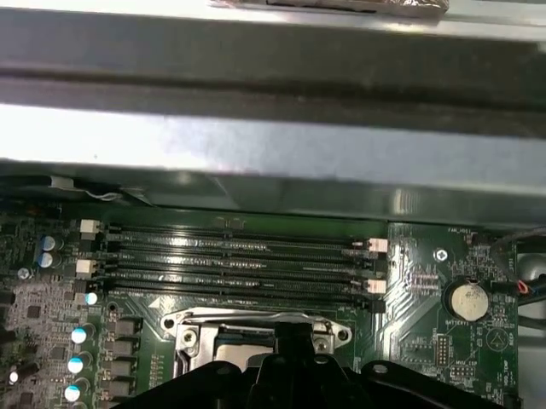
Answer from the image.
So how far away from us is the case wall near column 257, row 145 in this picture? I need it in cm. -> Estimated at 4 centimeters.
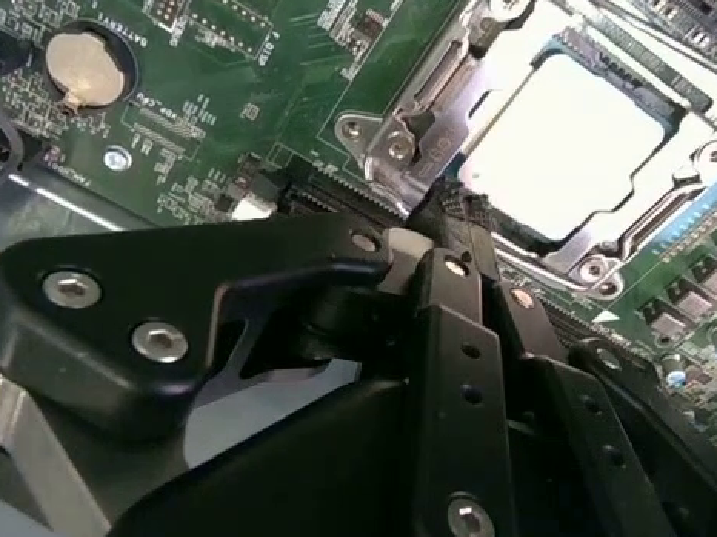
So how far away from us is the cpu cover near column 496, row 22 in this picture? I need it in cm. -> Estimated at 14 centimeters.
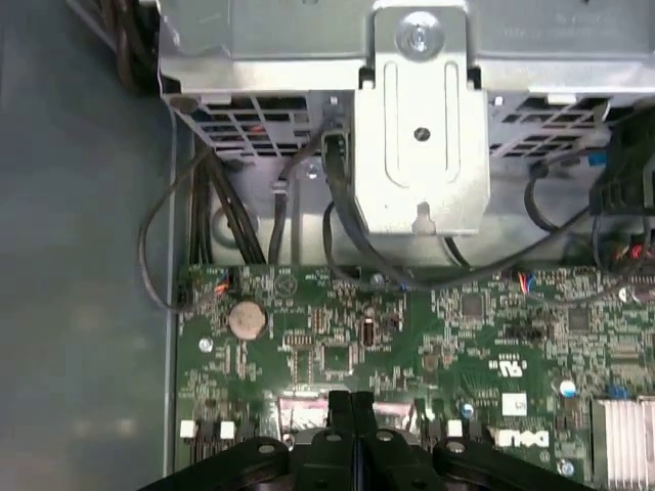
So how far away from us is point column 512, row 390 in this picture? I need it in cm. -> Estimated at 22 centimeters.
